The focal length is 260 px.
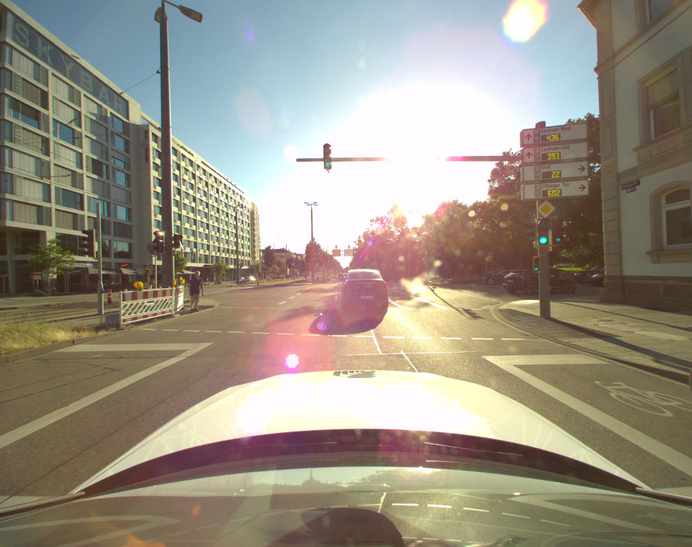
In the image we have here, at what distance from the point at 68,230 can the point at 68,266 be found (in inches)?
199

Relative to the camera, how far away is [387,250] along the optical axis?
5118cm

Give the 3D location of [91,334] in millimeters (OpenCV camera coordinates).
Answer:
(-6640, 1589, 6627)

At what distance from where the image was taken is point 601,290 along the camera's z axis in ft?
34.4

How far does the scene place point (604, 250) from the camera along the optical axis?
33.8 ft

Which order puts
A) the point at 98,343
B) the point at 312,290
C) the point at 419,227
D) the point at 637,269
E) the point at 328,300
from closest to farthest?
the point at 98,343 → the point at 637,269 → the point at 328,300 → the point at 312,290 → the point at 419,227

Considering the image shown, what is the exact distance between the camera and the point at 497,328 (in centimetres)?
715

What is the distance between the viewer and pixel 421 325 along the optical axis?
7498 mm

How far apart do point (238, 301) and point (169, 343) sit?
9.00m

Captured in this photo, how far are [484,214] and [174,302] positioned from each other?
119 feet

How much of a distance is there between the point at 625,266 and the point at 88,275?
54.5m

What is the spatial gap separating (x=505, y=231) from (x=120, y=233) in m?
63.1

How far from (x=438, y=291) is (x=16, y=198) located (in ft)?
162

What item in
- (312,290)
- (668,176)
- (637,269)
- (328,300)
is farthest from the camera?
(312,290)

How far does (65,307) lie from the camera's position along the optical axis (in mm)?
14577

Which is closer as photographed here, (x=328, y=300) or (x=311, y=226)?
(x=328, y=300)

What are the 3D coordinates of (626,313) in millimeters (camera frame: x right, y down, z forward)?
(8339, 1242, 7822)

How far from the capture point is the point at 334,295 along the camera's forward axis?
59.9ft

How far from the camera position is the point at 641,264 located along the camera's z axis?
913 centimetres

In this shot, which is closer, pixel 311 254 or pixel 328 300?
pixel 328 300

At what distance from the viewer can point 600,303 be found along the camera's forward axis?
393 inches

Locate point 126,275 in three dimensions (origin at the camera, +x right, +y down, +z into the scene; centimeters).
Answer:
(-4047, 67, 4672)
